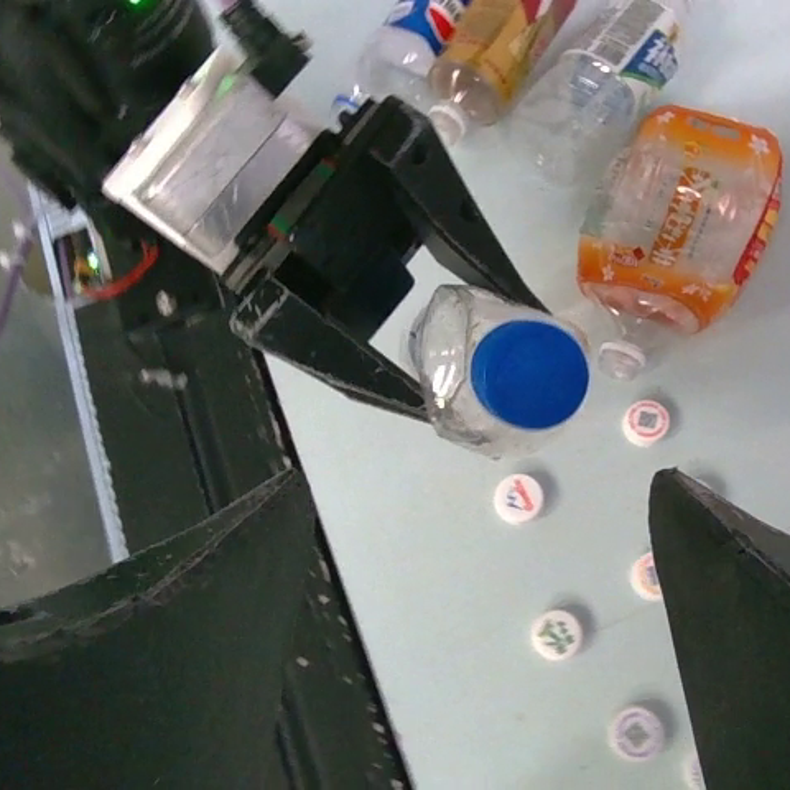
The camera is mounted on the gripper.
Is the orange bottle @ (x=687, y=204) or the blue cap @ (x=530, y=374) longer in real life?
orange bottle
To reach the blue cap @ (x=530, y=374), does the orange bottle need to go left or right, judging by the image?
left
Judging by depth from the camera, is the blue cap @ (x=530, y=374) closer or farther than the orange bottle?
closer
Is the blue cap @ (x=530, y=374) a place that the white cap @ (x=637, y=728) reaches by moving closer to the camera or farther from the camera?
closer
Tell me if the blue cap @ (x=530, y=374) is up or down from the orange bottle in this photo.
down
For the white cap @ (x=637, y=728) to reach the blue cap @ (x=530, y=374), which vertical direction in the image does it need to move?
up
